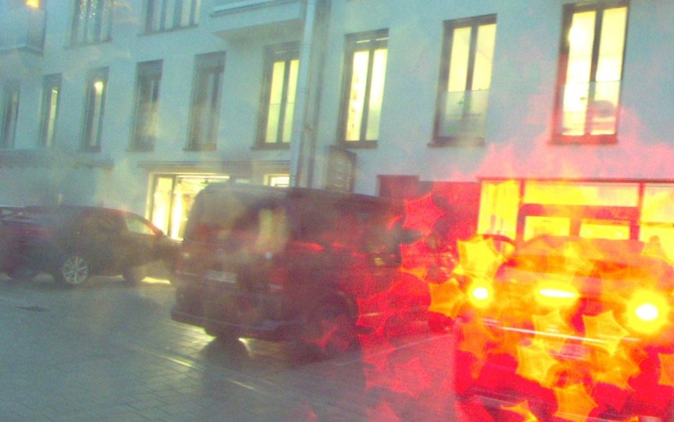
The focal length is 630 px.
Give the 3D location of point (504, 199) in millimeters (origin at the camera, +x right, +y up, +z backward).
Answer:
(3237, 223, -11987)

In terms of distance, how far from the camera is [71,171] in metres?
20.7

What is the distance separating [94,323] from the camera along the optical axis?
9.11 meters

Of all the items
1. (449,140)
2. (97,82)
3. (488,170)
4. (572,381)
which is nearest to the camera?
(572,381)

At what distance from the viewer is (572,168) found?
428 inches

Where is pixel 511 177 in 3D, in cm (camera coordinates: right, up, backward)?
(323, 61, -1154)

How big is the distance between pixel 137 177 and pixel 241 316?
12365mm

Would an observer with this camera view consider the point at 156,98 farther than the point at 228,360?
Yes

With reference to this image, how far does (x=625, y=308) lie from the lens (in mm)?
4443

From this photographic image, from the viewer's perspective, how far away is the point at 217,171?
1658cm

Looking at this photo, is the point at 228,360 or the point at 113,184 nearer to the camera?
the point at 228,360

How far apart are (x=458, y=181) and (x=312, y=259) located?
227 inches

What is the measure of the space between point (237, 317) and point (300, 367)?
35.0 inches

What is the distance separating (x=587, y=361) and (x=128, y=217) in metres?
15.9

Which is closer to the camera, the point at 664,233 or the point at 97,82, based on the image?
the point at 664,233

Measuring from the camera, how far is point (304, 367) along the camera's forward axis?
7.16 metres

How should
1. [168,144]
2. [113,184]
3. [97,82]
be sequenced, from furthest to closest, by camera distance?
[97,82] > [113,184] > [168,144]

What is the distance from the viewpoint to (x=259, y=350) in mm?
7675

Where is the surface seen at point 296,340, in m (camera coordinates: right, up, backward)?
(-0.48, -1.49, -7.55)

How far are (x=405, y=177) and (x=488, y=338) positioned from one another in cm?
831

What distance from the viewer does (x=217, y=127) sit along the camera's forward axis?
16.5 meters

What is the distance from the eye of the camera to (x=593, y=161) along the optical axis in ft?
34.9

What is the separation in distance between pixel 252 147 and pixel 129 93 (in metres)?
5.44
